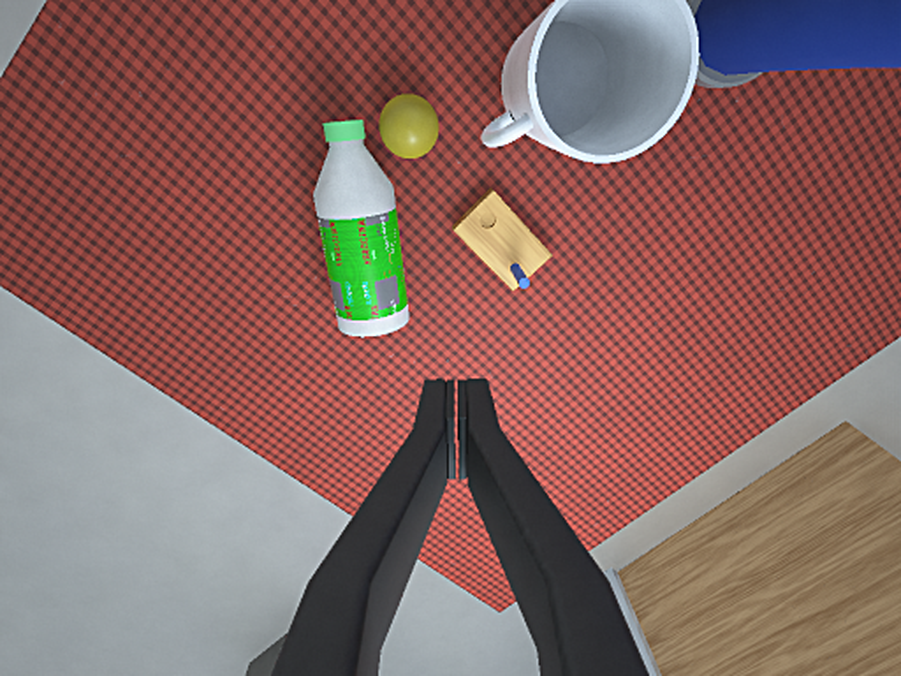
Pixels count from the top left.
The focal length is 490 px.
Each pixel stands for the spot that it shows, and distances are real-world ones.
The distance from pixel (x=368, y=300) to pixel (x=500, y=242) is 0.128 m.
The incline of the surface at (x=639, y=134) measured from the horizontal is 88 degrees.
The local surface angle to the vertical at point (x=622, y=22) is 2 degrees.
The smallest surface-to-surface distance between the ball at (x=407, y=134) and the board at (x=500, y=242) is 0.061 m.
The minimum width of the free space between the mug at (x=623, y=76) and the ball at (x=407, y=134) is 0.036 m.
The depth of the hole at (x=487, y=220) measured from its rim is 0.005 m.
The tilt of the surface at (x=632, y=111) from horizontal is 88 degrees.
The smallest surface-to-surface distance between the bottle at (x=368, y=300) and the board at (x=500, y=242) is 0.047 m.
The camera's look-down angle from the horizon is 65 degrees.
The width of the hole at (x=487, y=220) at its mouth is 0.014 m.
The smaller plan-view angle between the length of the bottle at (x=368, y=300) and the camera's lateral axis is 86 degrees.
